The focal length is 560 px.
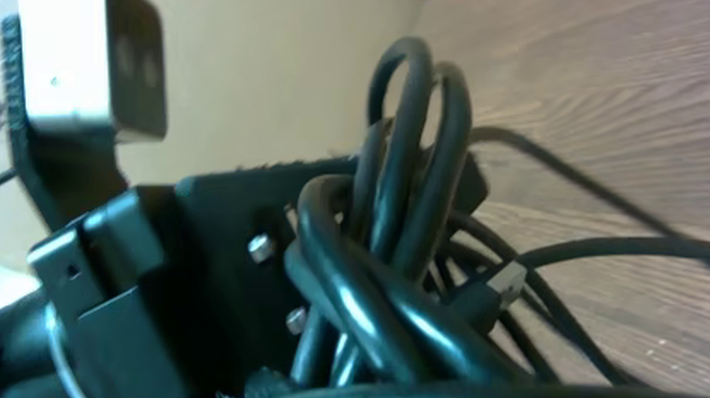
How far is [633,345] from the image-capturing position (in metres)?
0.415

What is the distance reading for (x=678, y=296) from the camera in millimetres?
403

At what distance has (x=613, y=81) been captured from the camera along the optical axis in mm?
549

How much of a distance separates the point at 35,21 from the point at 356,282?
11.2 cm

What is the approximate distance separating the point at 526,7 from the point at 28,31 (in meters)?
0.710

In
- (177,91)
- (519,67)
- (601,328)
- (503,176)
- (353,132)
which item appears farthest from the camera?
(353,132)

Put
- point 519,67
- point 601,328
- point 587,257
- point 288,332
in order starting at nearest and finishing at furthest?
point 288,332, point 601,328, point 587,257, point 519,67

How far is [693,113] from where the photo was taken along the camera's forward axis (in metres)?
0.458

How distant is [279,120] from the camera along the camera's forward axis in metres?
0.992

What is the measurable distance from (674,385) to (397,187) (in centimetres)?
36.4

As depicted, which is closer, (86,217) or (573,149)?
(86,217)

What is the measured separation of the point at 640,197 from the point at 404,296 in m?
0.444

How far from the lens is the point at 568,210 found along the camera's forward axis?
0.527m

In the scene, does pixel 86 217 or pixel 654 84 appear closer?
pixel 86 217

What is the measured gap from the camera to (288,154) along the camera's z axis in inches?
39.41

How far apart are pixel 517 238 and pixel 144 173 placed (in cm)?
62.6

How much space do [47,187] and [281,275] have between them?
6.3cm

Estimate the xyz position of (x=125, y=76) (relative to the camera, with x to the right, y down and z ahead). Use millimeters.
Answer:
(-60, -32, 142)

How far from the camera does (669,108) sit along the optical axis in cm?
47.9

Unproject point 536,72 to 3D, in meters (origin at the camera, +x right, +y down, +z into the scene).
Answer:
(0.204, -0.143, 0.666)

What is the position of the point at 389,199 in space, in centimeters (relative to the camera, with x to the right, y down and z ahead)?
(0.6, 0.0, 10.1)

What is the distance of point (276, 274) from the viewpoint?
13.8cm

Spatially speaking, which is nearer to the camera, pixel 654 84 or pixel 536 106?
pixel 654 84
